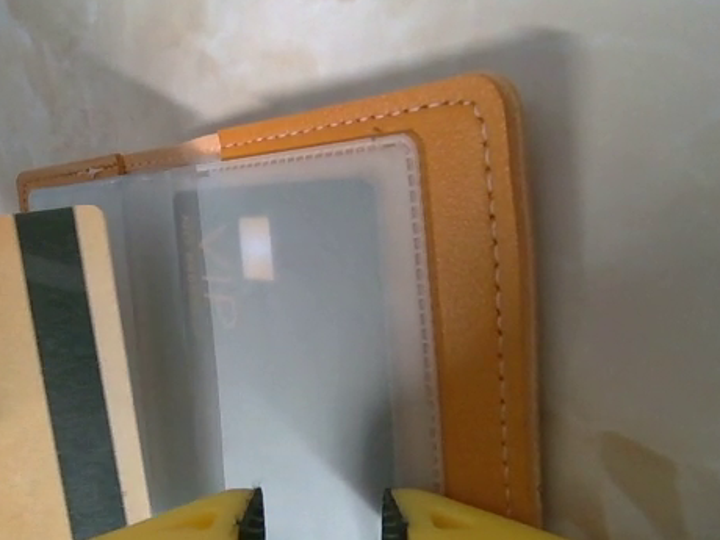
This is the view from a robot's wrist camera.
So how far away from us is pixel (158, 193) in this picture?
5.2in
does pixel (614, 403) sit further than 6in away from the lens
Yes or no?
no
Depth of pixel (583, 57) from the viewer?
2.9in
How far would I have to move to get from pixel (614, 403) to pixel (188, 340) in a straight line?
3.4in
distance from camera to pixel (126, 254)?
5.8in
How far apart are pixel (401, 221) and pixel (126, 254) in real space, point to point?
3.4in
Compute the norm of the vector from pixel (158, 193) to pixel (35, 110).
3.6in
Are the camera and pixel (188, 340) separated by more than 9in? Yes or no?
no
